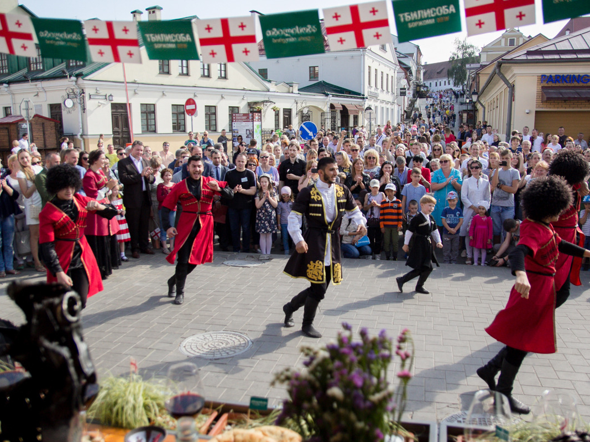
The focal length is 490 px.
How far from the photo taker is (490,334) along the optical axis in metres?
4.02

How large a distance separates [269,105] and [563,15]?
31333 mm

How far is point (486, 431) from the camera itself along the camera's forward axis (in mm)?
2565

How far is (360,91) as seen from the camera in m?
44.1

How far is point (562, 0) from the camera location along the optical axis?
194 inches

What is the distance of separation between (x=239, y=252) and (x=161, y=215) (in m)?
1.63

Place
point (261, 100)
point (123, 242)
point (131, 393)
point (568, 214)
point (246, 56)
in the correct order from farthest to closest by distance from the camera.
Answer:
1. point (261, 100)
2. point (123, 242)
3. point (246, 56)
4. point (568, 214)
5. point (131, 393)

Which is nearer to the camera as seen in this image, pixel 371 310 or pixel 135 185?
pixel 371 310

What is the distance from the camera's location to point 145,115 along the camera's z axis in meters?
28.7

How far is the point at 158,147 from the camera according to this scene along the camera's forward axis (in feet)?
96.7

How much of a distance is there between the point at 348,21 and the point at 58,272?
13.3 feet

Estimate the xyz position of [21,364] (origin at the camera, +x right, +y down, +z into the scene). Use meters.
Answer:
(-1.24, 0.65, 2.26)

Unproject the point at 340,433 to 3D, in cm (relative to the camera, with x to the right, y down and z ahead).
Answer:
(18, 83, 190)

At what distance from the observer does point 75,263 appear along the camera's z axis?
16.6ft

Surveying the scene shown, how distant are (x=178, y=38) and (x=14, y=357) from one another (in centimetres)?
490

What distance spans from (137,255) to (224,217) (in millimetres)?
1758

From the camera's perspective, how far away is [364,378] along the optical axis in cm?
194

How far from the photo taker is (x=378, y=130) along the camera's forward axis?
1659cm

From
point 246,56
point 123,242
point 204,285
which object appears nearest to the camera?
point 246,56

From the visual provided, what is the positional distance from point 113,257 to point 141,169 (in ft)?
6.04

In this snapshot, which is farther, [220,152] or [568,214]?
[220,152]

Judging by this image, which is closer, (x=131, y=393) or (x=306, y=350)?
(x=306, y=350)

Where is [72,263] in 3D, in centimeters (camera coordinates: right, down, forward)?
(-225, 43, 501)
